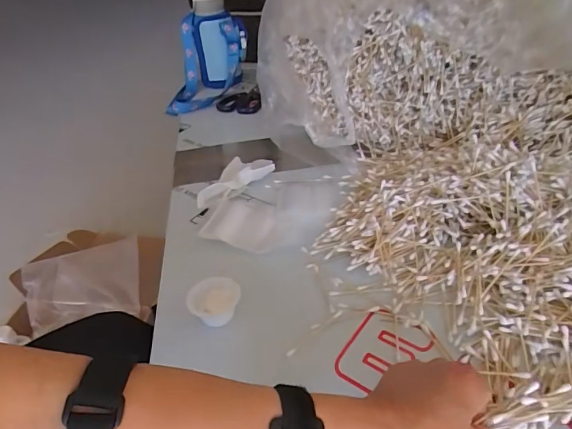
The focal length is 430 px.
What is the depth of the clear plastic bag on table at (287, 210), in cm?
60.1
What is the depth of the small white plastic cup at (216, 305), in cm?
45.3
